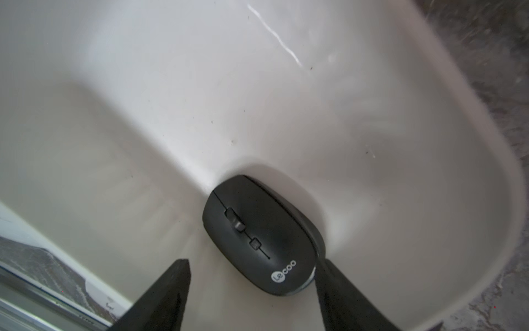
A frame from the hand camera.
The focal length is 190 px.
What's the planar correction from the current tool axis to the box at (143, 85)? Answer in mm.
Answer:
79 millimeters left and 75 millimeters up
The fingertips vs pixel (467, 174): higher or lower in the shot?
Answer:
lower
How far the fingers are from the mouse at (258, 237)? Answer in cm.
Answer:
3 centimeters
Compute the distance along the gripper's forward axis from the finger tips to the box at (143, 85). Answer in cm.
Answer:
8 centimeters
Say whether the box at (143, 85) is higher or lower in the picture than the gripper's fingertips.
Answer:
higher
